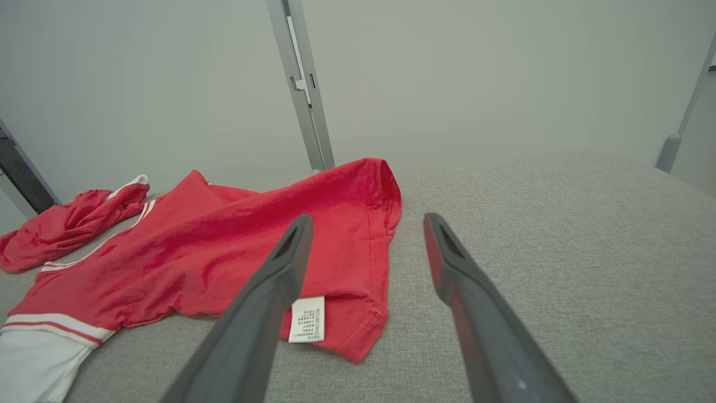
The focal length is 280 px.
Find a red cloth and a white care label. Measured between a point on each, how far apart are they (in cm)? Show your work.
Red cloth: at (68, 224), depth ≈ 37.6 cm
White care label: at (309, 307), depth ≈ 21.1 cm
Offset across the image ≈ 37.9 cm
Depth offset = 37.6 - 21.1 = 16.5 cm
Distance = sqrt(offset across the image^2 + depth offset^2) = sqrt(37.9^2 + 16.5^2) = 41.3 cm
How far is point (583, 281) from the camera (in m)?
0.217
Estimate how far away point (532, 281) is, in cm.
22.3
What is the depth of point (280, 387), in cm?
18.7
